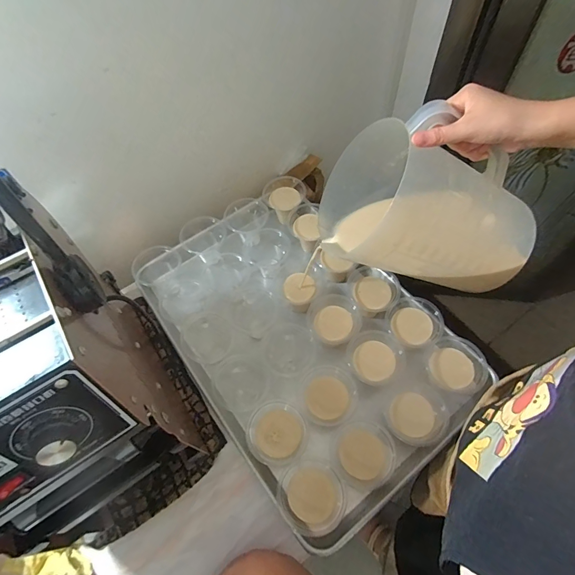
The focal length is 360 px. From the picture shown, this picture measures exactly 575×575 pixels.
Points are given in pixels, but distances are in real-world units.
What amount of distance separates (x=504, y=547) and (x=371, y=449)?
30.5cm

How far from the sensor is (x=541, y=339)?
4.713ft

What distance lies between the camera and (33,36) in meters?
0.495

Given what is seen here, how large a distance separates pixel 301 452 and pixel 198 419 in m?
0.181

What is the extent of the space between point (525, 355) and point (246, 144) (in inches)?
53.53

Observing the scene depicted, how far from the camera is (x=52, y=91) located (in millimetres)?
543

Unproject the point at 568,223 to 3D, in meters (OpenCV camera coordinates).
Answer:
(0.914, -0.208, 1.168)

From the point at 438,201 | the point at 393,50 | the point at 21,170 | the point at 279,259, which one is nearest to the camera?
the point at 438,201

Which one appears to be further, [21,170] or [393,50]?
[393,50]

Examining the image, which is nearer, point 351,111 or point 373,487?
point 373,487

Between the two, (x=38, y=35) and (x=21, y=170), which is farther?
(x=21, y=170)

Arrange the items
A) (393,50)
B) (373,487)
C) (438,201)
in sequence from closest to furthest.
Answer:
1. (438,201)
2. (373,487)
3. (393,50)

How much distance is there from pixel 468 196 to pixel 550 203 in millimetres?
898

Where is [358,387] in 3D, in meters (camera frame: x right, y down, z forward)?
(0.115, 0.160, 0.577)

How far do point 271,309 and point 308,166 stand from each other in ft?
1.342

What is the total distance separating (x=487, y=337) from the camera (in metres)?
1.513

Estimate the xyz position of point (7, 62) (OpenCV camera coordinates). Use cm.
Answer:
(-38.1, -30.6, 48.9)

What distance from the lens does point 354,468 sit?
521mm

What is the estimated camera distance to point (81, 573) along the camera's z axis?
52.2 cm

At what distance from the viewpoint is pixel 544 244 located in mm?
1264

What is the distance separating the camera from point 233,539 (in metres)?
0.542

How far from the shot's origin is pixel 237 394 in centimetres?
63.9

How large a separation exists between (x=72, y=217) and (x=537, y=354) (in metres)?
1.642
